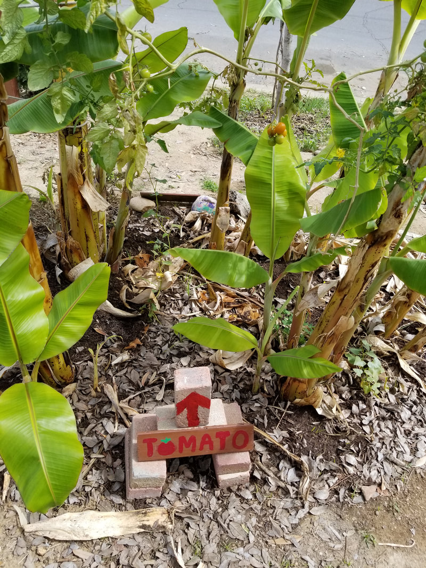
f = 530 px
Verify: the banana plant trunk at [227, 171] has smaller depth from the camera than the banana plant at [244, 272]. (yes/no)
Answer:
No
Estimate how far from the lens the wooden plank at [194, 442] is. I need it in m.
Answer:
About 1.723 m.
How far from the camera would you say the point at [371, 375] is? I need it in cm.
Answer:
Somewhere near 204.7 cm.
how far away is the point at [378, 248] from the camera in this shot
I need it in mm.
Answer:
1608 mm.
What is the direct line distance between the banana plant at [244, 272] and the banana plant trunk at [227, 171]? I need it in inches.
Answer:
Somewhere around 26.2 in.
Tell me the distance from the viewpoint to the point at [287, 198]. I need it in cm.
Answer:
Around 168.5 cm.
